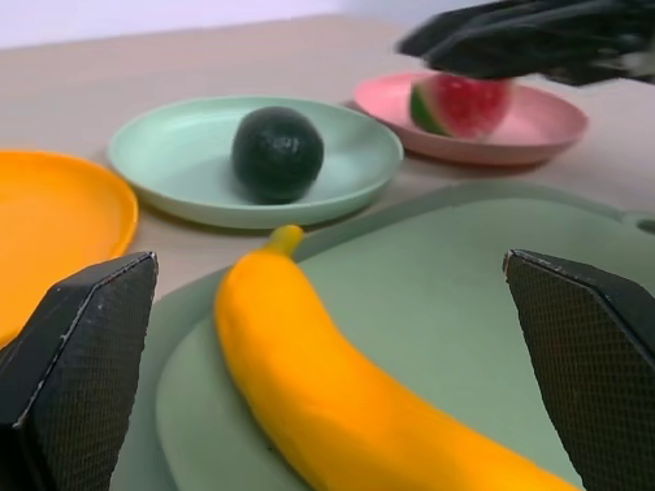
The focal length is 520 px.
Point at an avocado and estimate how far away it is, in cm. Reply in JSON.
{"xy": [278, 147], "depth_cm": 30.4}
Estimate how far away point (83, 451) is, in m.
0.068
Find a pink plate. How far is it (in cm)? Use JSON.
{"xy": [541, 125], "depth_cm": 42.5}
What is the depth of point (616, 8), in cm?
22.9
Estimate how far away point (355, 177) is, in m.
0.340
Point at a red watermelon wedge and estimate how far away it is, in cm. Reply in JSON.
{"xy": [451, 105], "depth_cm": 38.3}
